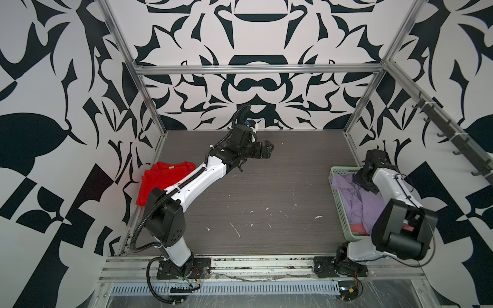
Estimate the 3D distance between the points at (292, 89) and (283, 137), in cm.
31.7
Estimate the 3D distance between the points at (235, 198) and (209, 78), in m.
0.63
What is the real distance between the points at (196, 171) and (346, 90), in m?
0.96
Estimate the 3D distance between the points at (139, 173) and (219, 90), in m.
0.60
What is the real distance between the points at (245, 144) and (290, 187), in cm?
44.4
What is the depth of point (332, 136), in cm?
123.4
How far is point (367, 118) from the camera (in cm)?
108.7
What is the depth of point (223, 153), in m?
0.60
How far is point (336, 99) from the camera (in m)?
1.12
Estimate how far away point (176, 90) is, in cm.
106.6
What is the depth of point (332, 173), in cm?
94.3
